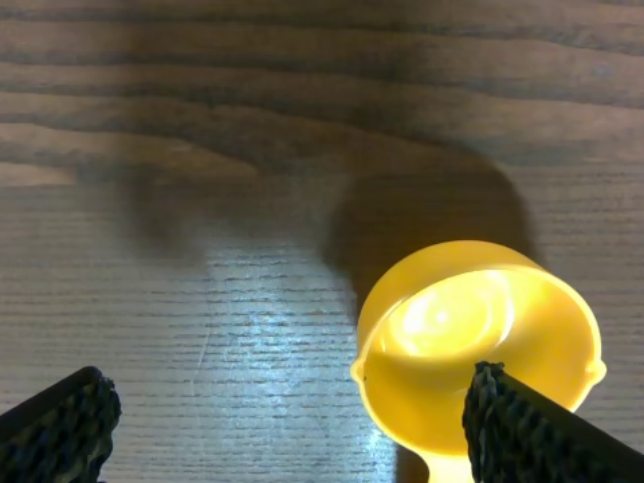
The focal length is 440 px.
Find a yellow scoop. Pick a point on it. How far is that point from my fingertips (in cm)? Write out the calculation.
Where the fingertips would meet: pixel (290, 396), depth: about 9.5 cm
Yellow scoop: pixel (466, 306), depth: about 14.1 cm
Ahead = object depth - fingertip depth = 14.1 - 9.5 = 4.6 cm
Right of the fingertips: about 5.6 cm
Down from the fingertips: about -1.3 cm
Distance = sqrt(ahead^2 + right^2 + down^2) = sqrt(4.6^2 + 5.6^2 + (-1.3)^2) = 7.4 cm
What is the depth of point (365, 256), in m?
0.14
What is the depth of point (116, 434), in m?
0.16
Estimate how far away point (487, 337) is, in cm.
14.3
